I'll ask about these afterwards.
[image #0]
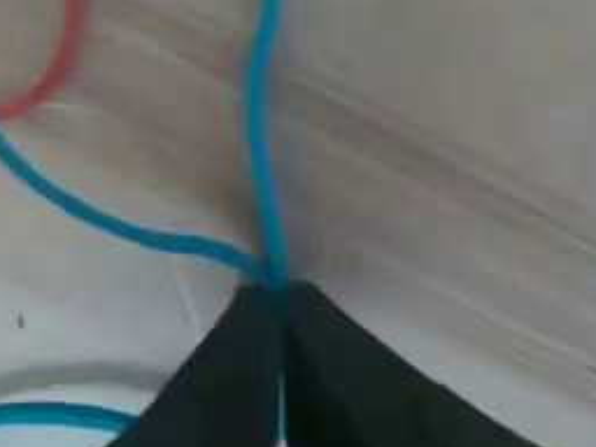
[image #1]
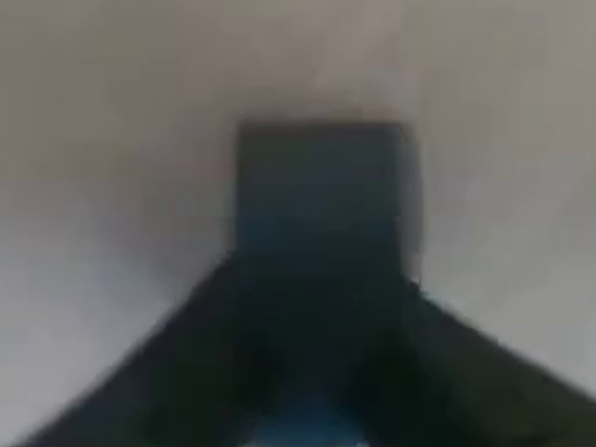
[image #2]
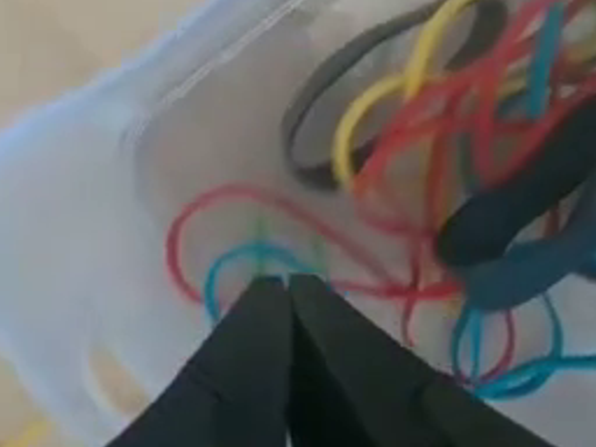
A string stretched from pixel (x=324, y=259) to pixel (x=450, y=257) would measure 40 mm.
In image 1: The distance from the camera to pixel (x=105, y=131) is 84 mm.
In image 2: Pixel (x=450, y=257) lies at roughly 173 mm from the camera.
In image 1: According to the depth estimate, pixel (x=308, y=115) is 89 mm from the camera.
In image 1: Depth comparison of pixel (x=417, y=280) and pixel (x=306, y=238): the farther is pixel (x=417, y=280).
